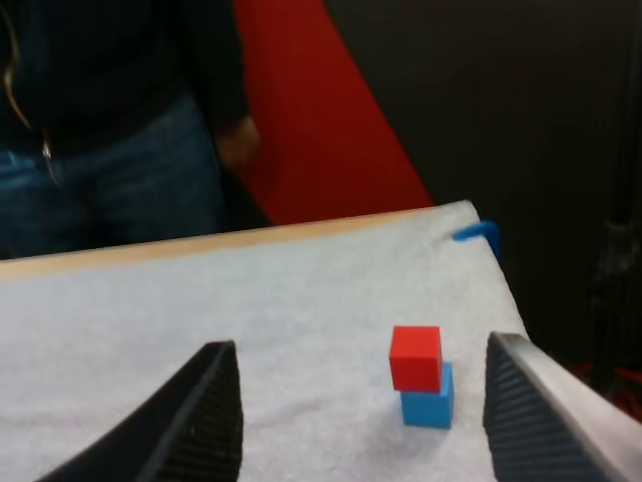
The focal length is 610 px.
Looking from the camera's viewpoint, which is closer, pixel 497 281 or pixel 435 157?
pixel 497 281

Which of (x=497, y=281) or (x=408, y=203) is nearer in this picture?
(x=497, y=281)

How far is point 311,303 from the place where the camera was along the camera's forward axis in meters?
0.682

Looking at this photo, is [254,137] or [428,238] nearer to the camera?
[428,238]

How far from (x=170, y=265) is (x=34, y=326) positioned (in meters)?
0.170

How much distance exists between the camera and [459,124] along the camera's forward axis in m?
1.055

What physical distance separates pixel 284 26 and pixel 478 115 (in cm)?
35.8

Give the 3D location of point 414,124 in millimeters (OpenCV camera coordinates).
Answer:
(149, -218, 1054)

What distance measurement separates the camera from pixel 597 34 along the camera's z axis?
0.971 metres

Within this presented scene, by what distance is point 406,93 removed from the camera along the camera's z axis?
102.2cm

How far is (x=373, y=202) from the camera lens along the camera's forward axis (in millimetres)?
1145

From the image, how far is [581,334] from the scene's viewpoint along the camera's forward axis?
1349mm

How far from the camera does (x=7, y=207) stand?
0.875m

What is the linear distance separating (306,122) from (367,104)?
108 millimetres

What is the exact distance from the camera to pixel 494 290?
25.90 inches

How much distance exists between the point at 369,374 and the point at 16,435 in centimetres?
34.1

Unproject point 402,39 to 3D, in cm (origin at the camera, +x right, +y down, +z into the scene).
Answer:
(11.8, -33.3, 97.0)

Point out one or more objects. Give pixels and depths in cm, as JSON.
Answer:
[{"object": "red cube", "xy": [416, 355], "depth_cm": 48.8}, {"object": "blue cube", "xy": [428, 399], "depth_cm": 50.5}]
